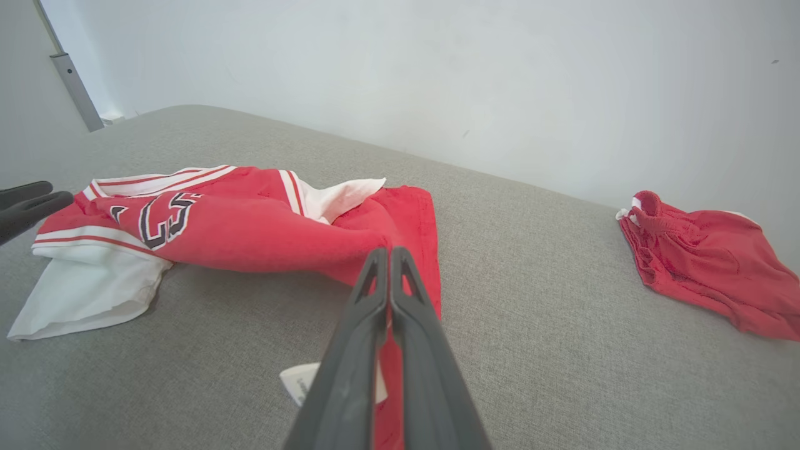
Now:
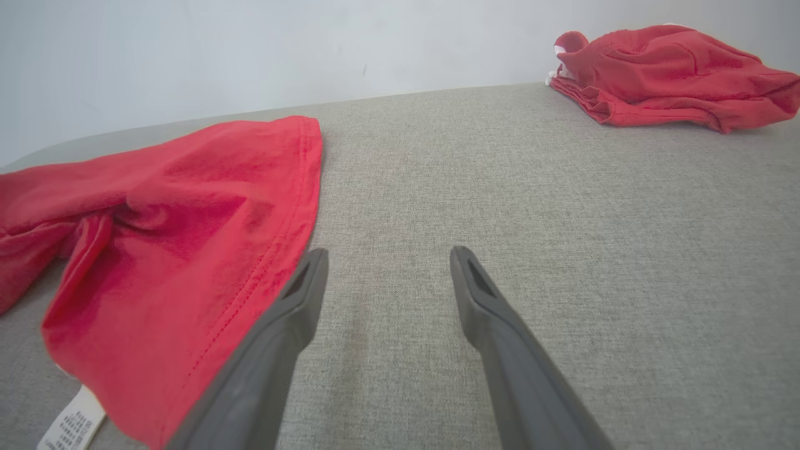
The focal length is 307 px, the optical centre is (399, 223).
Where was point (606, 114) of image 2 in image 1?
[652, 278]
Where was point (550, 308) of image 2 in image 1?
[552, 423]
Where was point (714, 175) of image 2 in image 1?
[711, 367]
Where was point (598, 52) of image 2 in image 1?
[663, 229]
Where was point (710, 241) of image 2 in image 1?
[679, 420]
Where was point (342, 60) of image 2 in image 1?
[449, 120]
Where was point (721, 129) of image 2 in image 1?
[738, 327]
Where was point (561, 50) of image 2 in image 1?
[637, 204]
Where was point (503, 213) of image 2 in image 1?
[543, 338]
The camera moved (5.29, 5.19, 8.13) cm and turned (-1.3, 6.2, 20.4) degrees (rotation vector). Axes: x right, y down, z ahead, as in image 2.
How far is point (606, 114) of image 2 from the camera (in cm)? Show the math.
Same point in image 1: (652, 278)
Lens distortion: small
Corrected for the turn = (652, 278) rotated by (1.3, -6.2, -20.4) degrees = (603, 188)
Shift in y = 188 - 114 = 74 px
Pixels from centre = 188 - 223 = -35 px
Depth = (focal length * move down - pixels from centre * move ahead) / shift = (307 * 5.19 - (-35) * 8.13) / 74 = (1593.33 - (-284.55)) / 74 = 1877.88 / 74 = 25.4 cm
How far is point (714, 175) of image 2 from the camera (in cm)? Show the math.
Same point in image 1: (711, 367)
Lens distortion: too large to triangulate
Depth ≈ 18.7 cm
